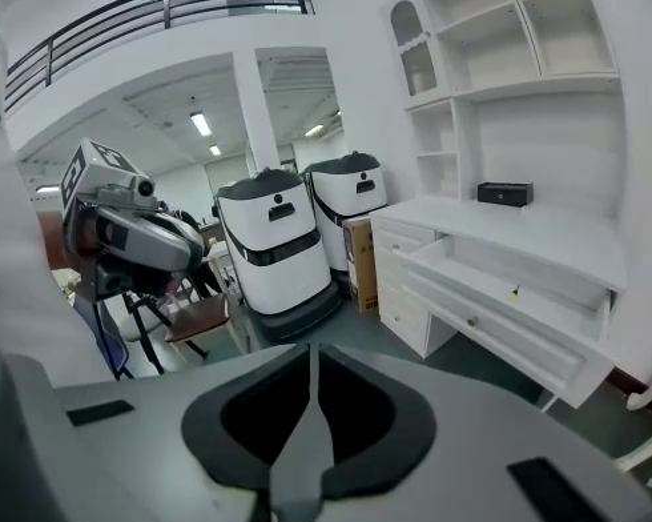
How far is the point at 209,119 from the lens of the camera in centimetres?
268.8

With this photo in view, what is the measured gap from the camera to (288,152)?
4.24 m

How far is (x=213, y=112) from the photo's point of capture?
2.52 meters

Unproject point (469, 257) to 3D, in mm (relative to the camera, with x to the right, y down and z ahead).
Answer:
(509, -7, 636)

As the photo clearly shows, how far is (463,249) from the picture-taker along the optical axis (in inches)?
25.36

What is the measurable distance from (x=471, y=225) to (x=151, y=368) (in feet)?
6.93

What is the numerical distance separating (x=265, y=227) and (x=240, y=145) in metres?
3.85

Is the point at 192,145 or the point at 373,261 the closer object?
the point at 373,261

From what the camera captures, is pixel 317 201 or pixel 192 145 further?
pixel 192 145

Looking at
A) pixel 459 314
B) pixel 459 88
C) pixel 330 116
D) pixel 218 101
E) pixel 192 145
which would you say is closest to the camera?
pixel 459 314

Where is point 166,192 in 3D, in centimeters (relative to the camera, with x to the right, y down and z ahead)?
(-357.4, -152.1, 361.0)

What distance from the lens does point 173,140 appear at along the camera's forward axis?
2.91 m

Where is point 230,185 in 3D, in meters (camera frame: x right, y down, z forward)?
(-0.527, -0.417, 1.000)

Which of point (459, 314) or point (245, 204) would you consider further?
point (245, 204)

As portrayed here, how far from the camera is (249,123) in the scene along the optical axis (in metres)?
1.47

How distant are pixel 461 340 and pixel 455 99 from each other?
1.23 meters

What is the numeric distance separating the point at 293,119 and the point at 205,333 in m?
4.63

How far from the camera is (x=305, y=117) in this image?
393.3 centimetres

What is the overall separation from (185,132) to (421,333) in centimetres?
455.0

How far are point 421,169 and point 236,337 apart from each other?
1384 millimetres

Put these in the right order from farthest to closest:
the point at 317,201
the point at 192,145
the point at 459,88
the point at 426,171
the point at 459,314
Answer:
the point at 192,145, the point at 317,201, the point at 426,171, the point at 459,88, the point at 459,314

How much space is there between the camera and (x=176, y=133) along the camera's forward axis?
2.72m

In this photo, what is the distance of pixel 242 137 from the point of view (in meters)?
3.63
